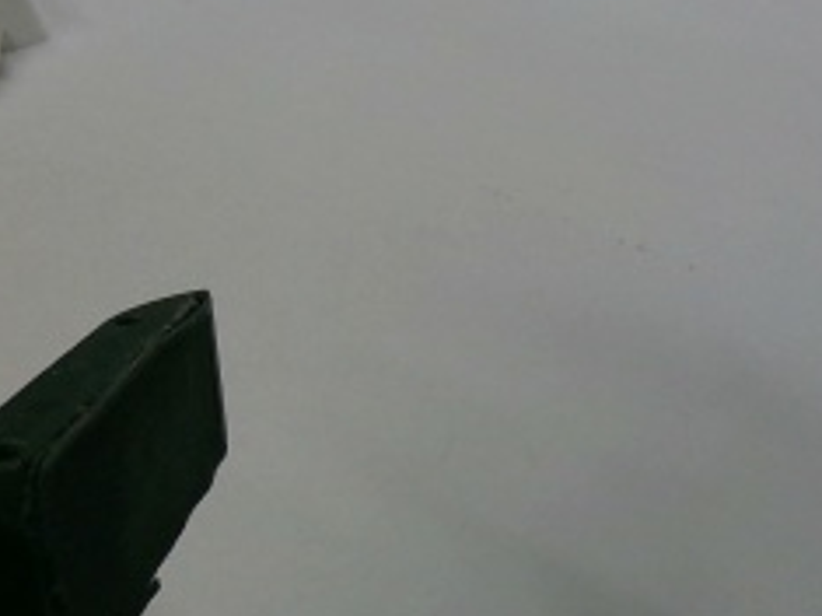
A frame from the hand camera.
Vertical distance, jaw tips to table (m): 0.061
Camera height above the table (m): 0.145
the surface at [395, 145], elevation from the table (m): 0.000
